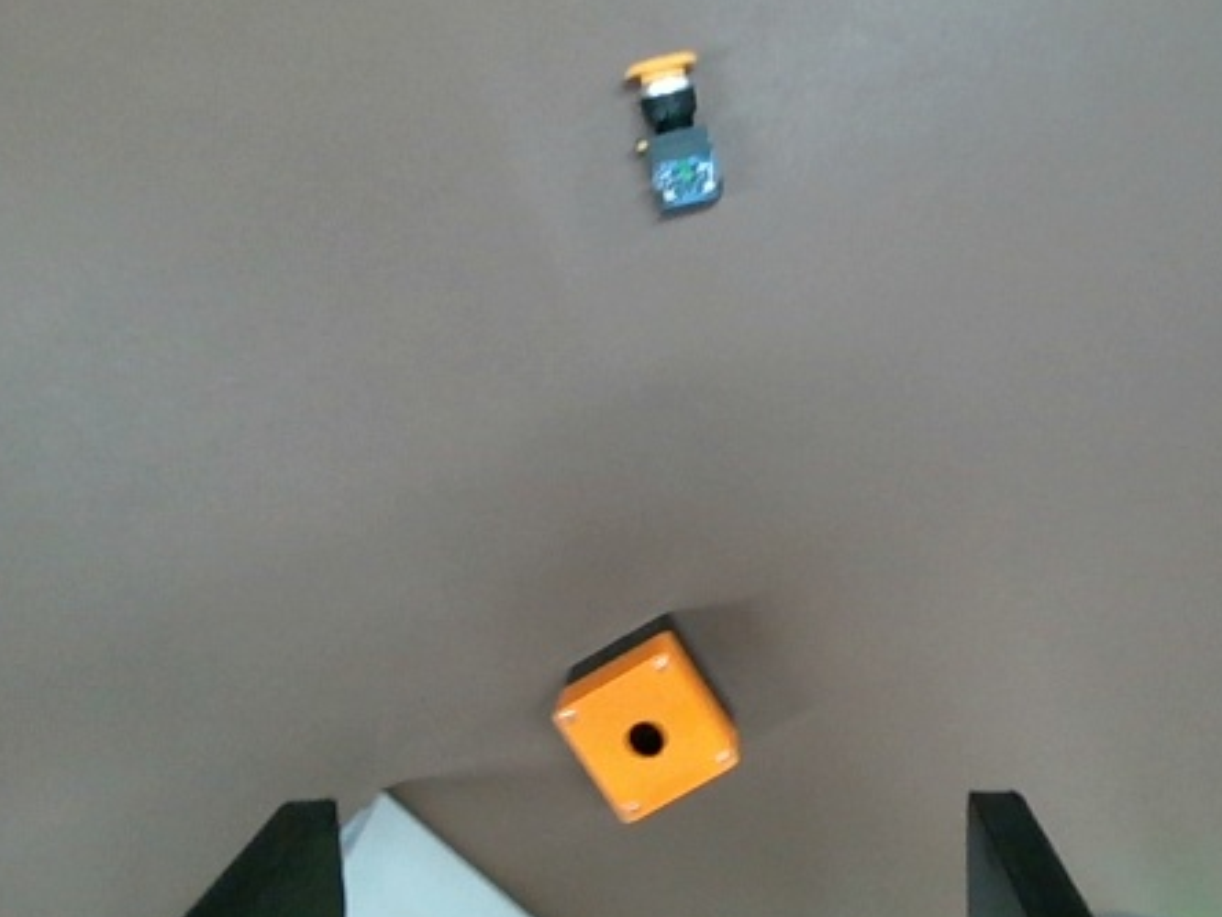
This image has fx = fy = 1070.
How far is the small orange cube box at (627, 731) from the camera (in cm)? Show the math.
Actual size ≈ 8.1 cm
Endpoints: (581, 760), (708, 683)
Size in the image = sqrt((708 - 581)^2 + (760 - 683)^2) = 149 px
Distance from the camera = focal length * actual size / size in the image = 1070 * 8.1 / 149 = 58.2 cm
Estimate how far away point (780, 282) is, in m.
0.595
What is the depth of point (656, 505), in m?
0.618
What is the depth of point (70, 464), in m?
0.610
